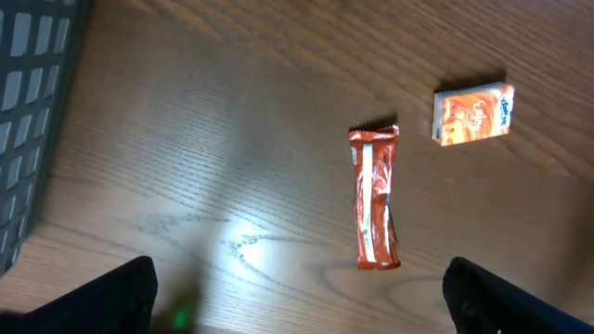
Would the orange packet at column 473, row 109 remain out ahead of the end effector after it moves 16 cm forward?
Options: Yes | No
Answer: Yes
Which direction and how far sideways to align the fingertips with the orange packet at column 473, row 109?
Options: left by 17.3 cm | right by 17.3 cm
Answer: right by 17.3 cm
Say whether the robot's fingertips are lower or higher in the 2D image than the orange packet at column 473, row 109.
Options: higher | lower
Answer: lower
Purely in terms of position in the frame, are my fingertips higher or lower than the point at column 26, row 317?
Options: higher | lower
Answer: higher
